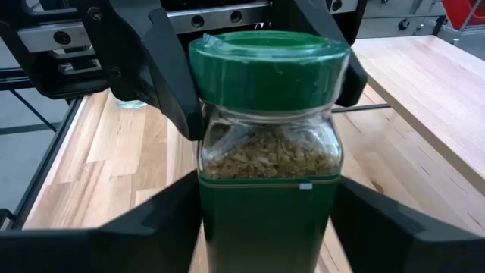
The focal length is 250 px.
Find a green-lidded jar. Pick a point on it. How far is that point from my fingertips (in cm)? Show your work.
Where the fingertips would meet: pixel (267, 180), depth ≈ 10.9 cm
Green-lidded jar: pixel (268, 73), depth ≈ 5.7 cm
Forward = object depth − fingertip depth = 5.7 − 10.9 = -5.2 cm
Right of the fingertips ≈ -0.5 cm
Down from the fingertips ≈ -3.4 cm
Total distance = √(forward² + right² + down²) = √((-5.2)² + (-0.5)² + (-3.4)²) = 6.2 cm
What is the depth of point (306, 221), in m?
0.077
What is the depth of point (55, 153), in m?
0.419
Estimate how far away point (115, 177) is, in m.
0.383
